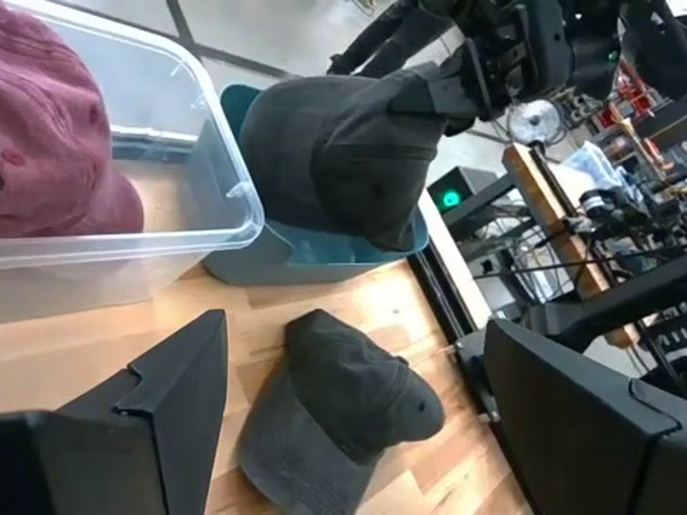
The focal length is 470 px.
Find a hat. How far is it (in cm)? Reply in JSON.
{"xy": [345, 405], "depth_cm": 44.0}
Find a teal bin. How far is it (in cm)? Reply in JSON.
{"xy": [254, 263], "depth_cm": 44.8}
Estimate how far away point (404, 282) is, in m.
0.75
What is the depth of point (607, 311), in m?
0.58
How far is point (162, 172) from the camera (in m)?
0.48
